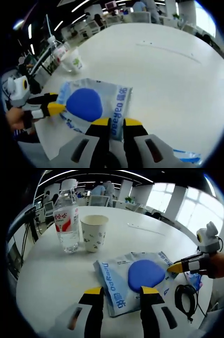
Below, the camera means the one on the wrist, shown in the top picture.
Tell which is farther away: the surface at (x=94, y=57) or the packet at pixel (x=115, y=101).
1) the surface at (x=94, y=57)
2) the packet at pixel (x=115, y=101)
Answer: 1) the surface at (x=94, y=57)
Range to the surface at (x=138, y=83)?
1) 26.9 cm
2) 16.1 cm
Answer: 2) 16.1 cm
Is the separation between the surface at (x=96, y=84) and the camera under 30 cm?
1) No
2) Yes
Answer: 2) Yes
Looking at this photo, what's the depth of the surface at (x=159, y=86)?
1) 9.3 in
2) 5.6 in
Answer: 2) 5.6 in
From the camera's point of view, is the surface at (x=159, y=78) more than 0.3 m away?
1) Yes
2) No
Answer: 2) No
